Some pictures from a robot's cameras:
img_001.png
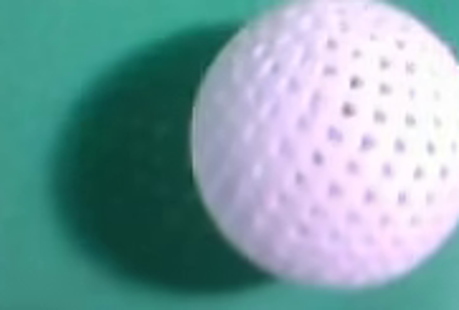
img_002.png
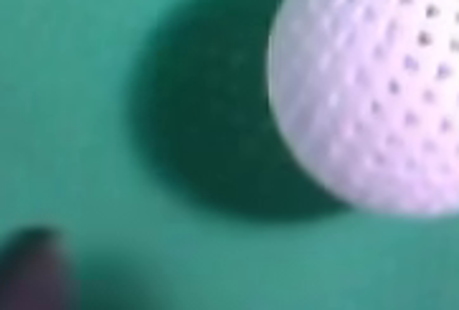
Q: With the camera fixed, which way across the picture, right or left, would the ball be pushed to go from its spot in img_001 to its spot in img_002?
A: right
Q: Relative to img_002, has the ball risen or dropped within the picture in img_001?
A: dropped
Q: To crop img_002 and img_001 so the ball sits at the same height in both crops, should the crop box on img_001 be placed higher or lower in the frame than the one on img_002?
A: lower
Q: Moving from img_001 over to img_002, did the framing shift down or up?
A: down
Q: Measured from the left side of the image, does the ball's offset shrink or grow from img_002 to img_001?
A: shrink
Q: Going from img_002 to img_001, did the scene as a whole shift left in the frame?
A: yes
